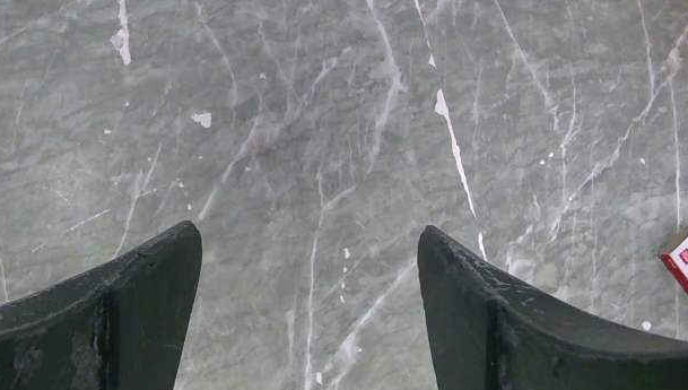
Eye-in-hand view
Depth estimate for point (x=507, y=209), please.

~372 millimetres

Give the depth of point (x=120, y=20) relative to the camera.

~334 millimetres

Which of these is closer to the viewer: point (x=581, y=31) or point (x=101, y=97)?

Point (x=101, y=97)

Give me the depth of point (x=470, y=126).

~379 millimetres

